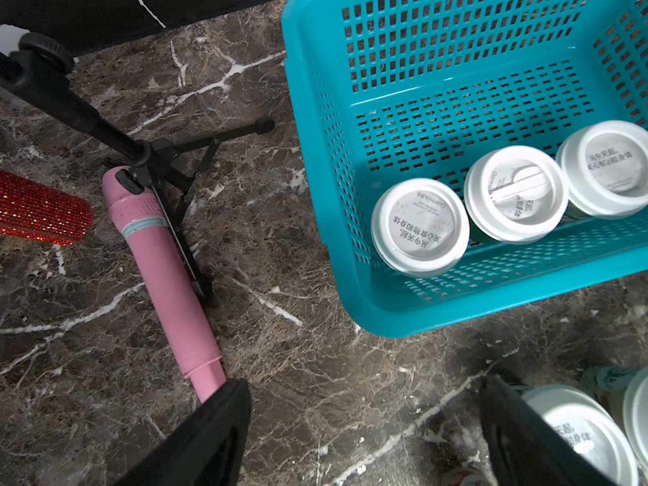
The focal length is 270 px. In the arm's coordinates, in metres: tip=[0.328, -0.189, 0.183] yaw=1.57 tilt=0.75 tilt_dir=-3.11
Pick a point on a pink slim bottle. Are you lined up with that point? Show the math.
Pink slim bottle: at (167, 269)
Going straight down, the gripper lands at: (369, 345)
Gap right in the image ≈ -0.184 m
Gap up in the image ≈ 0.063 m
Image right, in the arm's axes = (cos(yaw), sin(yaw)) = (cos(1.57), sin(1.57)) = (0.001, 1.000)
Image up, in the arm's axes = (-sin(yaw), cos(yaw)) = (-1.000, 0.001)
Move = gap right * image right + gap up * image up = -0.184 * (0.001, 1.000) + 0.063 * (-1.000, 0.001) = (-0.063, -0.184) m
Goal = tip + move = (0.328, -0.189) + (-0.063, -0.184) = (0.265, -0.373) m
Distance to move = sqrt((-0.063)^2 + (-0.184)^2) = 0.194 m
Lined up (within 0.02 m)? 0.194 >= 0.02, so no
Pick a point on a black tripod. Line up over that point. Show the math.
Black tripod: at (159, 156)
Going straight down, the gripper lands at: (369, 345)
Gap right in the image ≈ -0.176 m
Gap up in the image ≈ 0.146 m
Image right, in the arm's axes = (cos(yaw), sin(yaw)) = (cos(1.57), sin(1.57)) = (0.001, 1.000)
Image up, in the arm's axes = (-sin(yaw), cos(yaw)) = (-1.000, 0.001)
Move = gap right * image right + gap up * image up = -0.176 * (0.001, 1.000) + 0.146 * (-1.000, 0.001) = (-0.146, -0.176) m
Goal = tip + move = (0.328, -0.189) + (-0.146, -0.176) = (0.182, -0.365) m
Distance to move = sqrt((-0.146)^2 + (-0.176)^2) = 0.229 m
Already lined up (within 0.02 m)? 0.229 >= 0.02, so no
